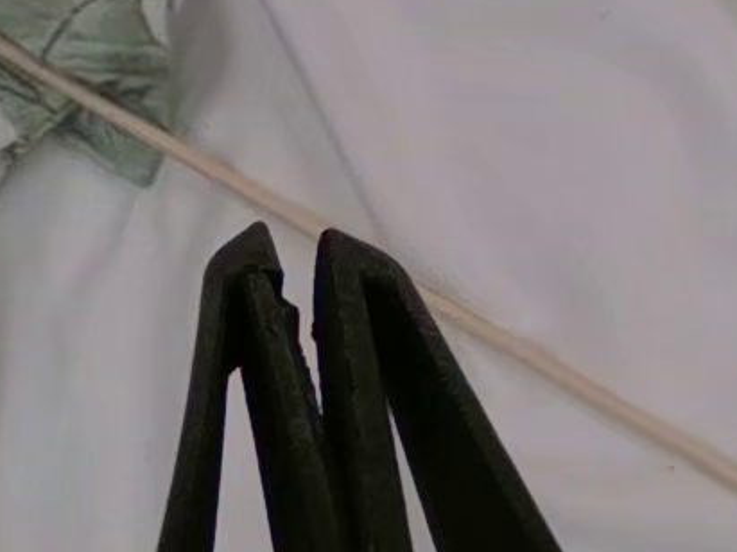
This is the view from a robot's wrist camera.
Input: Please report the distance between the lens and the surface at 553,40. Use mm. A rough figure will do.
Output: 262
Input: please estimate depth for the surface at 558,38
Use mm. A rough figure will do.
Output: 262
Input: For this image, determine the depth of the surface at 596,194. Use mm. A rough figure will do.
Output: 263
